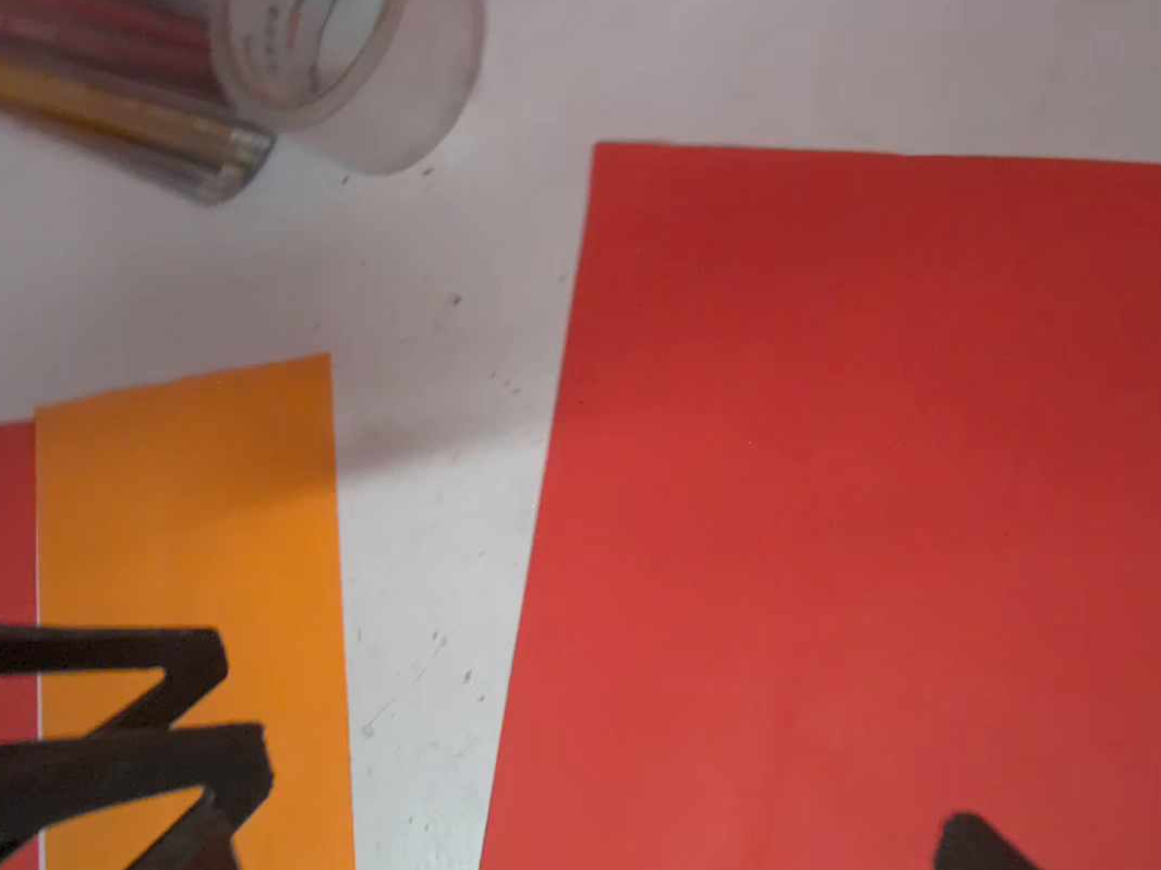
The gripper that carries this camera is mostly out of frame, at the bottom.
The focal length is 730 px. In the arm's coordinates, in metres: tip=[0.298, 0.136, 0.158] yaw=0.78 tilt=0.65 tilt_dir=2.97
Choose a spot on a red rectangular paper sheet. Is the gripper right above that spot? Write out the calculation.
Red rectangular paper sheet: at (930, 406)
Going straight down, the gripper lands at: (799, 634)
Error right in the picture ≈ 0.039 m
Error up in the picture ≈ 0.068 m
Picture right, in the arm's axes = (cos(yaw), sin(yaw)) = (cos(0.78), sin(0.78)) = (0.711, 0.703)
Picture up, in the arm's axes = (-sin(yaw), cos(yaw)) = (-0.703, 0.711)
Move = error right × picture right + error up × picture up = 0.039 × (0.711, 0.703) + 0.068 × (-0.703, 0.711) = (-0.020, 0.076) m
Target = tip + move = (0.298, 0.136) + (-0.020, 0.076) = (0.278, 0.212) m
Length of the move = √((-0.020)² + 0.076²) = 0.079 m
Lined up (within 0.02 m)? 0.079 ≥ 0.02, so no
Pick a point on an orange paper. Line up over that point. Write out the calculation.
Orange paper: at (189, 474)
Going straight down, the gripper lands at: (799, 634)
Error right in the picture ≈ -0.283 m
Error up in the picture ≈ 0.047 m
Picture right, in the arm's axes = (cos(yaw), sin(yaw)) = (cos(0.78), sin(0.78)) = (0.711, 0.703)
Picture up, in the arm's axes = (-sin(yaw), cos(yaw)) = (-0.703, 0.711)
Move = error right × picture right + error up × picture up = -0.283 × (0.711, 0.703) + 0.047 × (-0.703, 0.711) = (-0.234, -0.166) m
Target = tip + move = (0.298, 0.136) + (-0.234, -0.166) = (0.064, -0.030) m
Length of the move = √((-0.234)² + (-0.166)²) = 0.287 m
Already lined up (within 0.02 m)? 0.287 ≥ 0.02, so no
